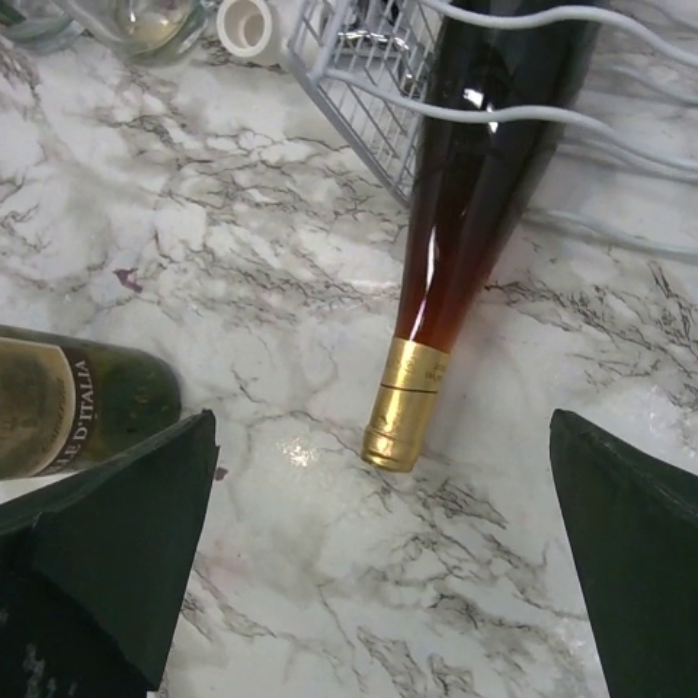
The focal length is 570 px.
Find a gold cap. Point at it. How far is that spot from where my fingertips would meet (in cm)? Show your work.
Where the fingertips would meet: at (380, 428), depth ~ 14.9 cm
Gold cap: at (413, 374), depth ~ 26.9 cm
Ahead = object depth - fingertip depth = 26.9 - 14.9 = 12.0 cm
Right of the fingertips ~ 1.1 cm
Down from the fingertips ~ -0.9 cm
Total distance = sqrt(ahead**2 + right**2 + down**2) = sqrt(12.0**2 + 1.1**2 + (-0.9)**2) = 12.1 cm
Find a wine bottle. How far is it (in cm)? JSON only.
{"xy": [477, 170], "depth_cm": 25.5}
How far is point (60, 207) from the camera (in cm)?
40.3
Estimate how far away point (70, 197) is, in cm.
40.1
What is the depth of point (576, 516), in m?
0.128
